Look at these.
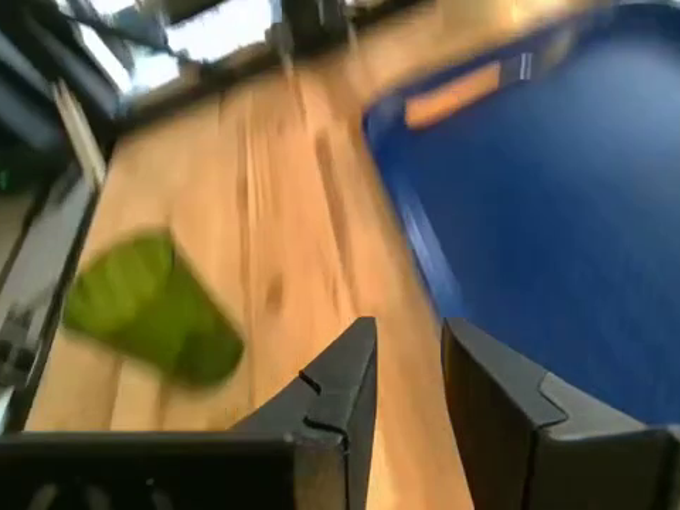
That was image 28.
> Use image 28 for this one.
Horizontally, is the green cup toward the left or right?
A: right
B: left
B
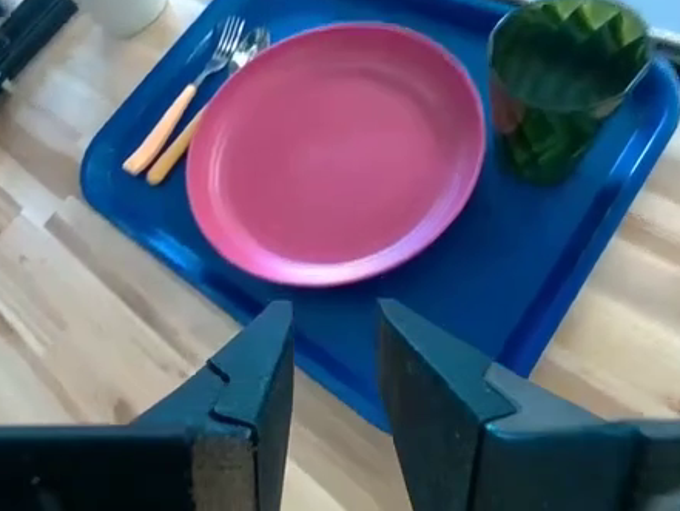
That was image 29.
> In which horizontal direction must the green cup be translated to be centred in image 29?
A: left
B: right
A
